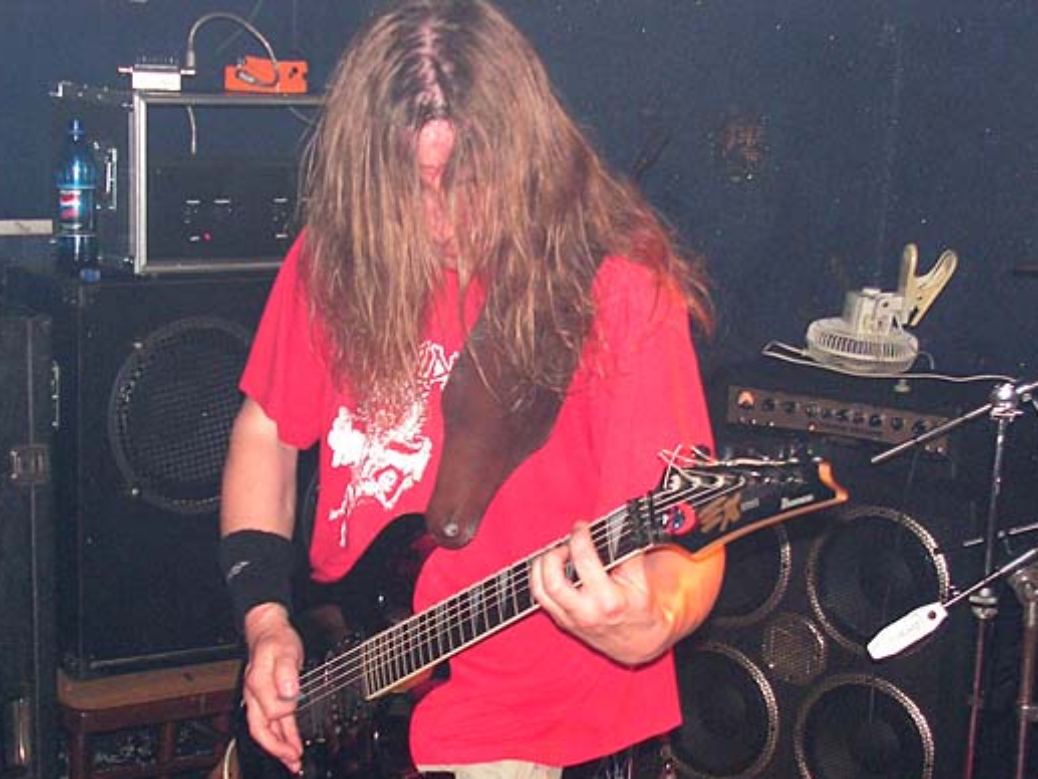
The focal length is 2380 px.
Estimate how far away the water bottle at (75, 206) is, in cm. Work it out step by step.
Endpoints: (78, 119), (75, 275)
Physical size: about 23.2 cm
Size in the image = sqrt((78 - 75)^2 + (275 - 119)^2) = 156 px
Distance = focal length * physical size / size in the image = 2380 * 23.2 / 156 = 353.9 cm
